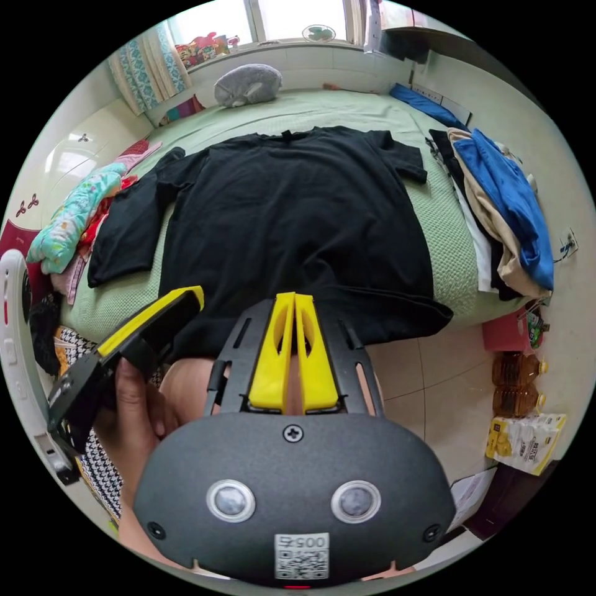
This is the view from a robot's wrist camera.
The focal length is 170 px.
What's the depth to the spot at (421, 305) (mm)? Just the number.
198
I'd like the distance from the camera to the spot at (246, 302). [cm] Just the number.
22.7
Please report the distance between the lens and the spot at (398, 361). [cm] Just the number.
62.2
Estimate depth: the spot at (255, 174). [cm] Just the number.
29.0
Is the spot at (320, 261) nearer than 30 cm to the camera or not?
yes
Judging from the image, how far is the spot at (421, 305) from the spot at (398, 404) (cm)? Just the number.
61.1
